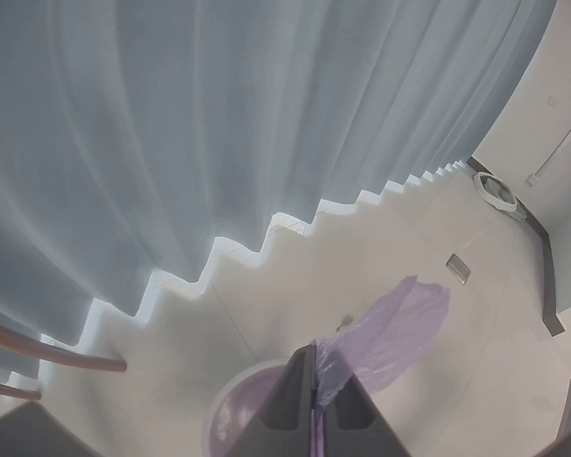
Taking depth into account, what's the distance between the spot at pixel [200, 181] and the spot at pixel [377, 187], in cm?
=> They're about 70.5 cm apart.
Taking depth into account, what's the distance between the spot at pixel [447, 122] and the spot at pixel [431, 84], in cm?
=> They're about 37.5 cm apart.
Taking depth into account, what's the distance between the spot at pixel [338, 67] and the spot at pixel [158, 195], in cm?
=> They're about 39.6 cm apart.
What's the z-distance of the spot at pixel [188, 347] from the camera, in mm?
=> 444 mm from the camera.
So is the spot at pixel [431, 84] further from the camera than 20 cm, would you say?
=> Yes
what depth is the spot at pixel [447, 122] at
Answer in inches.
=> 28.3 in.
